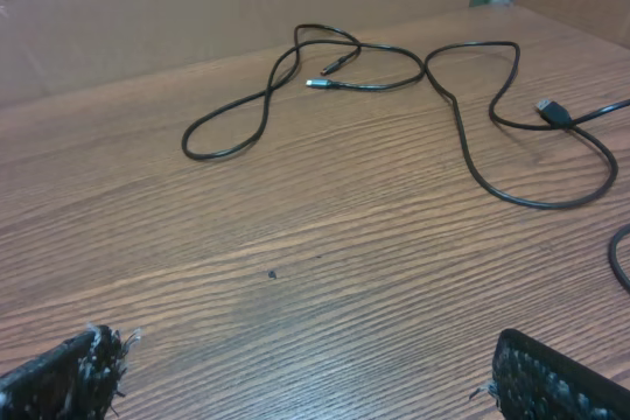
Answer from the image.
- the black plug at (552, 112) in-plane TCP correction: Right: 9 in, then up: 0 in
